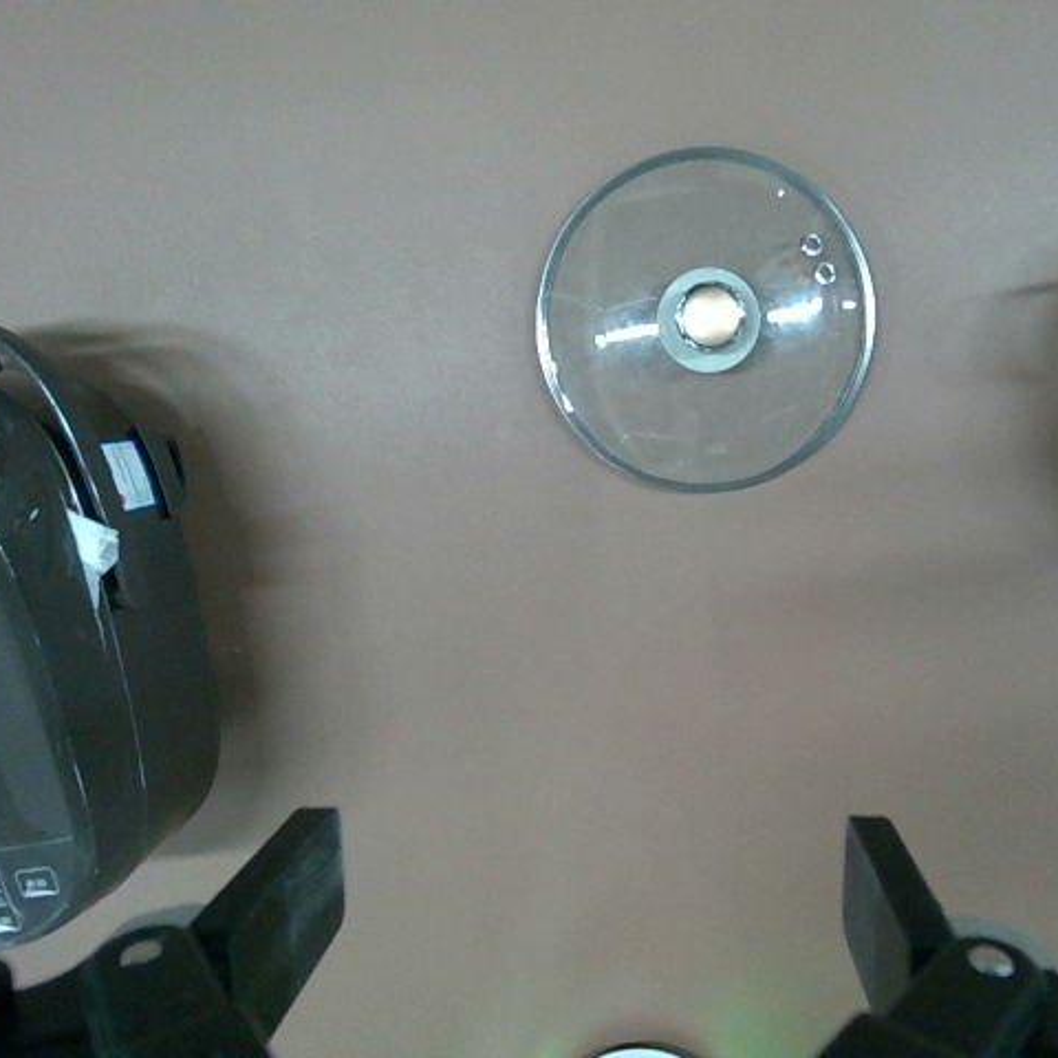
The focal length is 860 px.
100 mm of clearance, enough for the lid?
nope
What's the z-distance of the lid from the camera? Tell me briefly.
That's 621 mm.
